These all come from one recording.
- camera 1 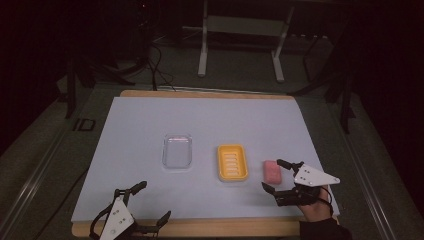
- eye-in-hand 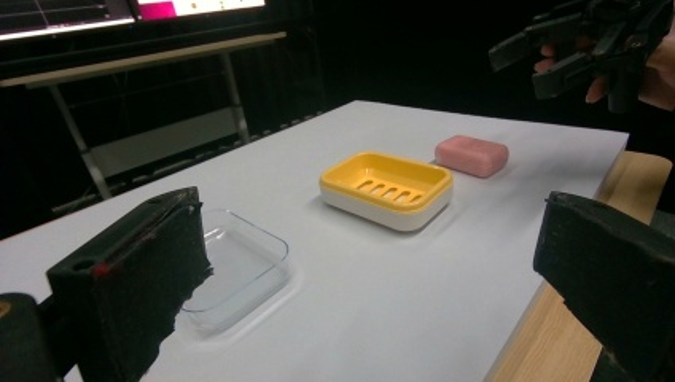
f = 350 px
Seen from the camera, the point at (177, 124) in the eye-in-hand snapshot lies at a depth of 183.0 centimetres.
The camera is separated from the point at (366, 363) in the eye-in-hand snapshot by 22.3 centimetres.
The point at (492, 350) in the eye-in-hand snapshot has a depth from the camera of 22.0 centimetres.
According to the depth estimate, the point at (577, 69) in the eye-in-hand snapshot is 27.3 centimetres from the camera.
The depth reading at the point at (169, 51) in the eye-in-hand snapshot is 129.1 centimetres.
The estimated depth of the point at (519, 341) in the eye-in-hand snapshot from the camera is 22.5 centimetres.
